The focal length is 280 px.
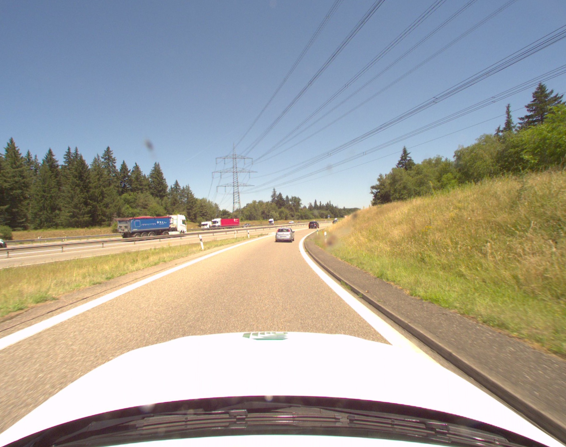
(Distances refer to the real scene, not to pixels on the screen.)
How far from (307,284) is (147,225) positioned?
37.5 metres

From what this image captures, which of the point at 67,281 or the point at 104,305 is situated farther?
the point at 67,281

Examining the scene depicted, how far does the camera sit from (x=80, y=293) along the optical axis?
20.7 feet

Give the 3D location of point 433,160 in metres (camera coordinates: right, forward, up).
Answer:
(36.86, 72.70, 15.49)

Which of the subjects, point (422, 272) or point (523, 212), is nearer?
point (422, 272)

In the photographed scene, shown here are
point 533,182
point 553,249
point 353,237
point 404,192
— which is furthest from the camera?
point 404,192

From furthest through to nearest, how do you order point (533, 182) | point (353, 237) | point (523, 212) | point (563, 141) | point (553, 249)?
point (353, 237) → point (563, 141) → point (533, 182) → point (523, 212) → point (553, 249)

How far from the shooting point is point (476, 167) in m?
54.1

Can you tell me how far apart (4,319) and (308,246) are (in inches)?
723

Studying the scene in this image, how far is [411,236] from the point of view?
1285cm

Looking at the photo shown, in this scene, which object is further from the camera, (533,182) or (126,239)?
(126,239)

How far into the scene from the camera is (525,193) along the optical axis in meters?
9.72

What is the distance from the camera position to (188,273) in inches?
365

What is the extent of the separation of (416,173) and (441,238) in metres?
71.5

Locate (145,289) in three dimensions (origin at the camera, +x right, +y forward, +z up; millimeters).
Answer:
(-3481, 6699, -1638)

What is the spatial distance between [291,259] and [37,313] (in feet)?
34.5

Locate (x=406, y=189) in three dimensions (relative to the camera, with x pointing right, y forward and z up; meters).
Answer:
(29.95, 71.43, 8.13)

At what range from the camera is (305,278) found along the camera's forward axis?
8.73 metres

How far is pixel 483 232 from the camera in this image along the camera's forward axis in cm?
980

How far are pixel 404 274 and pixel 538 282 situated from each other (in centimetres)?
254

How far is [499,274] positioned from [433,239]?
15.2ft

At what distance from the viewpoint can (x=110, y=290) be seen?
6.37 m

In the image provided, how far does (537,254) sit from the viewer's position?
6017 mm
